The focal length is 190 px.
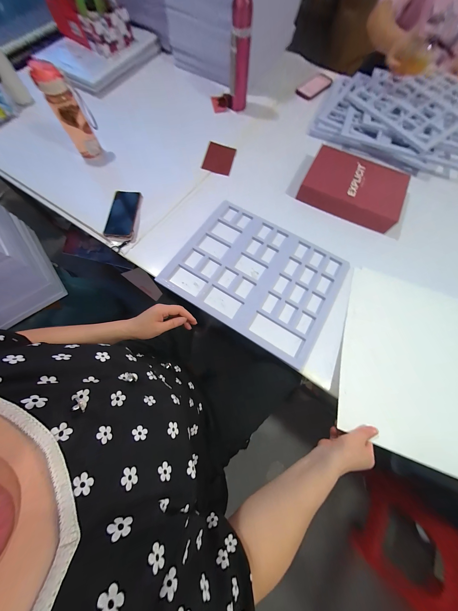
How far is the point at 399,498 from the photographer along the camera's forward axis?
2.827 feet

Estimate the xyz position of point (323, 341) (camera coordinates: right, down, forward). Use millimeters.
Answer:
(240, 92, 495)

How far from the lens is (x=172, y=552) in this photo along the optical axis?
16.1 centimetres

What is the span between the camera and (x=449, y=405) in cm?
50.1

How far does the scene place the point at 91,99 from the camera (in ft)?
2.601

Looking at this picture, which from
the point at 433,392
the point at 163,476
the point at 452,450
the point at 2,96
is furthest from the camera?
the point at 2,96

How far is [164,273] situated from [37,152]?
961 mm

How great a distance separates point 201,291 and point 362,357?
0.568 meters

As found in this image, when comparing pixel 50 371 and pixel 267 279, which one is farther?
pixel 267 279

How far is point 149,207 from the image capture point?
1.917ft

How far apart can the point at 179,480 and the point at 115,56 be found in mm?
1371

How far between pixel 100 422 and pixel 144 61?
1332 millimetres

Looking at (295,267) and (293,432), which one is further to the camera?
(293,432)

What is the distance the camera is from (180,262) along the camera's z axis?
0.537m

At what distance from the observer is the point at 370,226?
608mm

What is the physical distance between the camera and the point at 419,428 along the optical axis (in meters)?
0.505

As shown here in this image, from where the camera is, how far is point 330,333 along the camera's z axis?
0.498 metres

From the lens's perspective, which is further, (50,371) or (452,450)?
(452,450)

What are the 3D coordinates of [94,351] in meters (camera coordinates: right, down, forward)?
(-0.178, 0.061, 0.256)

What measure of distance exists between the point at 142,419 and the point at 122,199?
0.647 meters

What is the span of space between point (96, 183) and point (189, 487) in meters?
1.315

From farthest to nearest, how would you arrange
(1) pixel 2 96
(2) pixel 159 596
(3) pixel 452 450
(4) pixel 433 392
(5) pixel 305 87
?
1. (5) pixel 305 87
2. (1) pixel 2 96
3. (4) pixel 433 392
4. (3) pixel 452 450
5. (2) pixel 159 596

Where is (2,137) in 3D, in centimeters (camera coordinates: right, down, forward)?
(-91.7, -68.1, 78.7)
